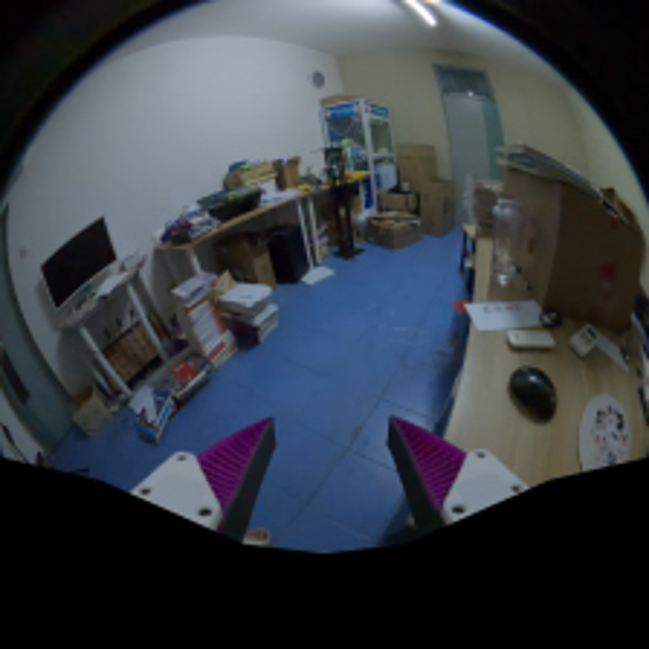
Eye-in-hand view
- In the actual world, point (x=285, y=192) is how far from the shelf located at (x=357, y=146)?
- Around 5.2 feet, point to point.
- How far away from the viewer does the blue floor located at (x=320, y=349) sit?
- Somewhere near 5.0 feet.
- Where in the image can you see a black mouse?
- (x=531, y=389)
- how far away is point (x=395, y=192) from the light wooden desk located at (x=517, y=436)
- Roughly 11.1 feet in a straight line.
